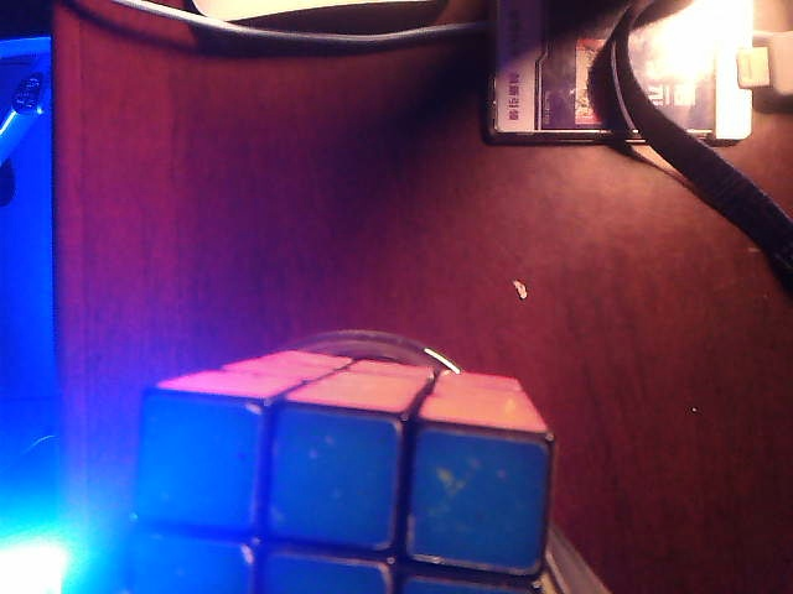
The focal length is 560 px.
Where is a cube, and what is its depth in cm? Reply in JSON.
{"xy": [290, 572], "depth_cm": 7.6}
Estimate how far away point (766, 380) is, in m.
0.224
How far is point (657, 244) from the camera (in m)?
0.229
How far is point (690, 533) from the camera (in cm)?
22.0
